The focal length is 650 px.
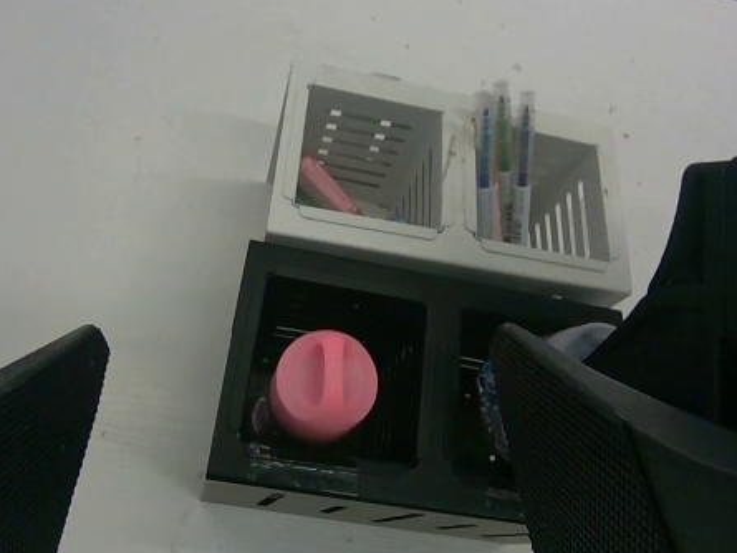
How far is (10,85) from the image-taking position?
0.437 metres

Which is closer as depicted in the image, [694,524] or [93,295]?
[694,524]

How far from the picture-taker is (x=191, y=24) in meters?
0.497

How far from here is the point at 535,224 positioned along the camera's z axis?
0.427 metres

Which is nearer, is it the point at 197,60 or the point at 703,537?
the point at 703,537

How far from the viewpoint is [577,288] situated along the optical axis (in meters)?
0.331

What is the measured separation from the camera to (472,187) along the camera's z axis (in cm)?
33.5

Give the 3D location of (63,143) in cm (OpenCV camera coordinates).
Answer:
(-21.1, -9.2, 43.0)

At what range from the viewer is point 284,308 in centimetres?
32.7

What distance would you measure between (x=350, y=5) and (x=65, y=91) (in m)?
0.245

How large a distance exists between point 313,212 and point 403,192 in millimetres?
116

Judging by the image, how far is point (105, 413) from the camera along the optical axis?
14.54 inches

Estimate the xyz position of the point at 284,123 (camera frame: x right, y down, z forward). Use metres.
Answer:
(-0.043, -0.078, 0.324)

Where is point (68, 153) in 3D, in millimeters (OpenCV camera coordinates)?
(-206, -85, 428)

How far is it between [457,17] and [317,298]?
1.205 feet

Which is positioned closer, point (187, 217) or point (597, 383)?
point (597, 383)

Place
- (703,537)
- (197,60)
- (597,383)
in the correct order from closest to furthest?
(703,537) → (597,383) → (197,60)

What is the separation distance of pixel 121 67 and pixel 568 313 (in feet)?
1.184

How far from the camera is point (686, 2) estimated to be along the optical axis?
0.654 metres

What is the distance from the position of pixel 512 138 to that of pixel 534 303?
9.9 cm

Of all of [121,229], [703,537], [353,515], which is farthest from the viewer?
[121,229]

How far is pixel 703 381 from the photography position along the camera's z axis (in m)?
0.193

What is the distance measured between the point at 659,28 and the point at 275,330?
503 mm
